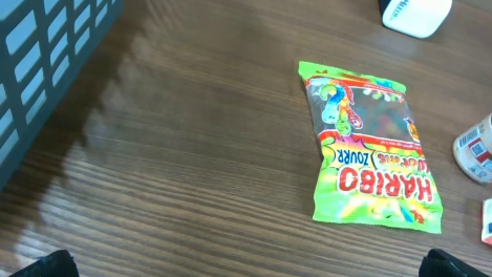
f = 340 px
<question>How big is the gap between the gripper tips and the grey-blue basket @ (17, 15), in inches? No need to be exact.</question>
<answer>7 in</answer>
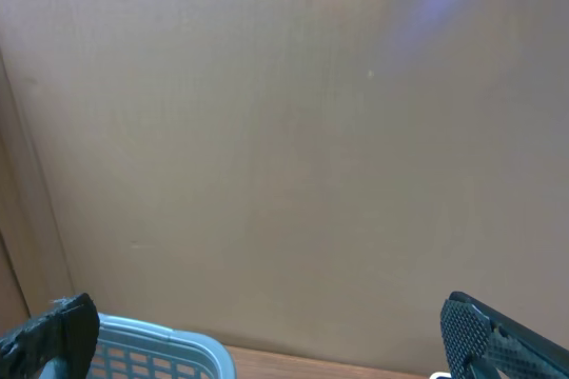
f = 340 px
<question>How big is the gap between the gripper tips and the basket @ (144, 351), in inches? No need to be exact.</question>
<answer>17 in</answer>
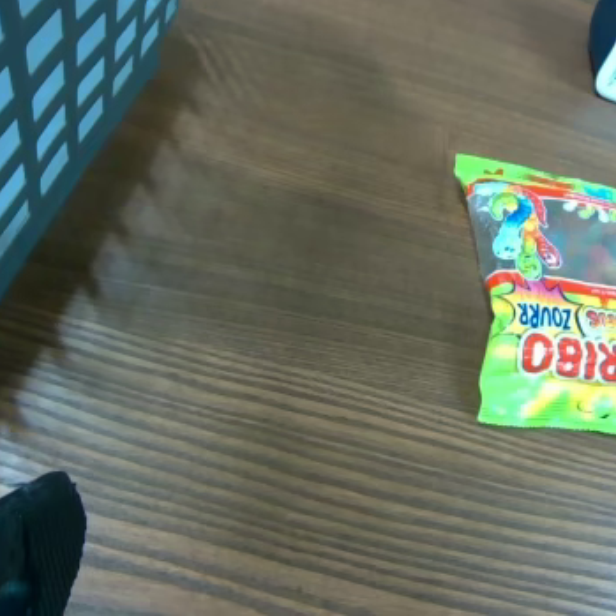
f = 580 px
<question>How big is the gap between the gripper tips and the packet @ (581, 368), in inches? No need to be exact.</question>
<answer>10 in</answer>
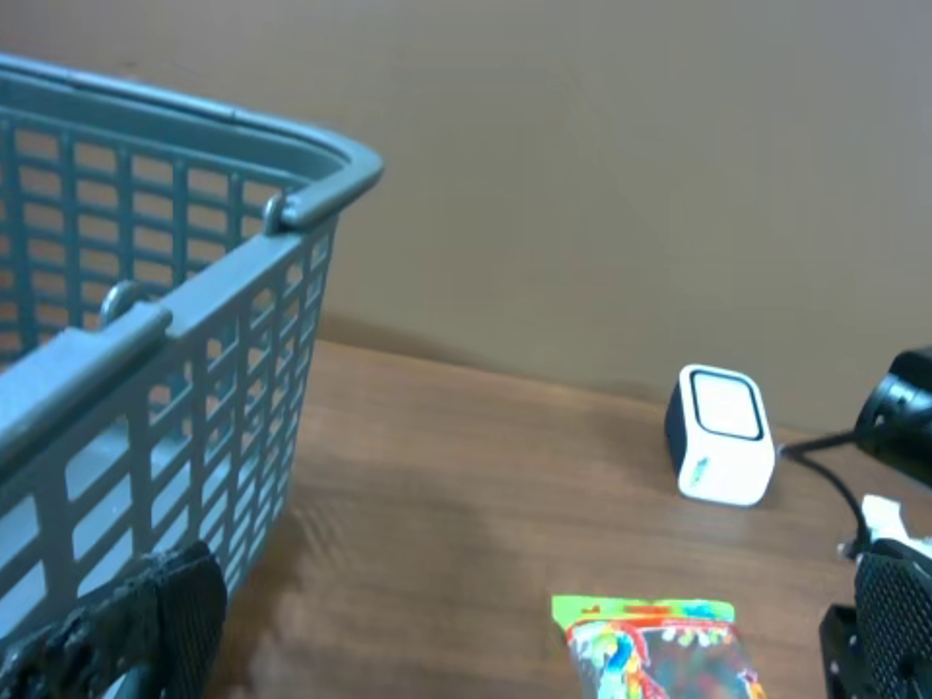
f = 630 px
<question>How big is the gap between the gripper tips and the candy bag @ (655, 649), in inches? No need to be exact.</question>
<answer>14 in</answer>
